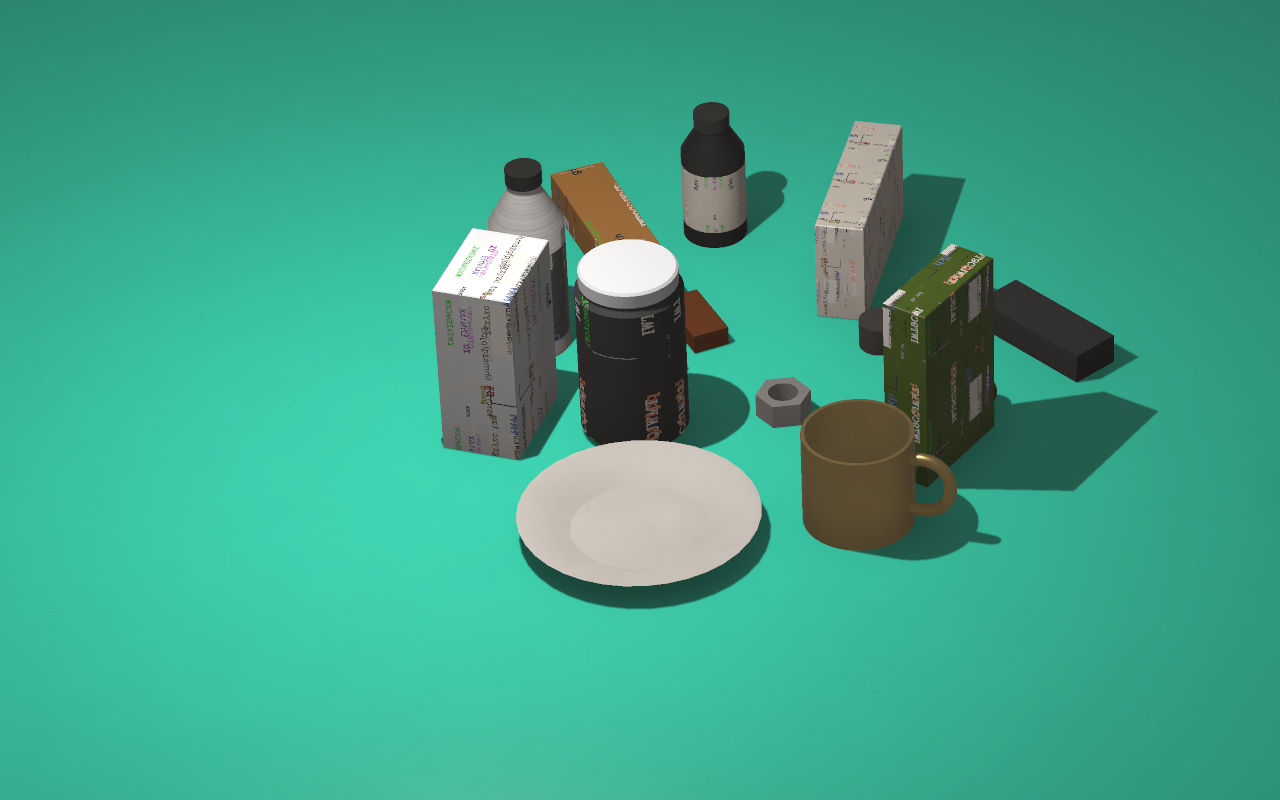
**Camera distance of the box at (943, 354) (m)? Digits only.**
4.39

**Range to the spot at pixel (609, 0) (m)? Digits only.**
5.06

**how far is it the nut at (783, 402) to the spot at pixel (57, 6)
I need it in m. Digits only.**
0.93

